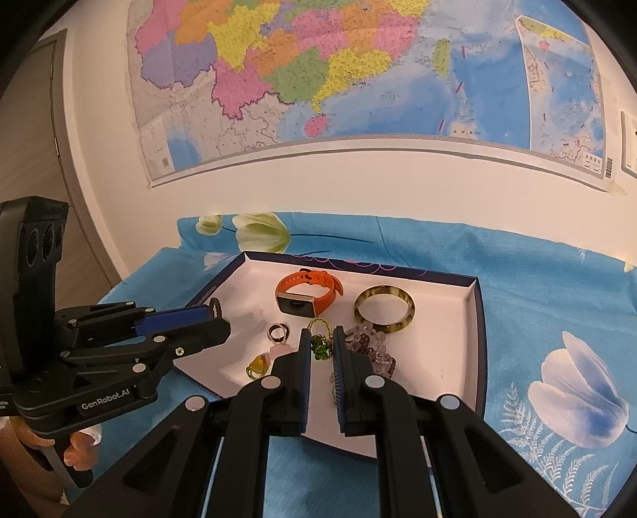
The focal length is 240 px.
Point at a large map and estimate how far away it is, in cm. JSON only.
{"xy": [229, 78], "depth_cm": 27.1}
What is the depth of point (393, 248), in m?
0.310
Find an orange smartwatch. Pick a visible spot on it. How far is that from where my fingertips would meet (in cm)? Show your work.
Where the fingertips would meet: pixel (321, 343), depth ≈ 12.9 cm
Orange smartwatch: pixel (295, 305), depth ≈ 24.6 cm
Forward = object depth − fingertip depth = 24.6 − 12.9 = 11.7 cm
Right of the fingertips ≈ -2.6 cm
Down from the fingertips ≈ -0.7 cm
Straight-line distance = √(forward² + right² + down²) = √(11.7² + (-2.6)² + (-0.7)²) = 12.0 cm
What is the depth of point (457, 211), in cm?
27.0
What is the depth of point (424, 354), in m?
0.191
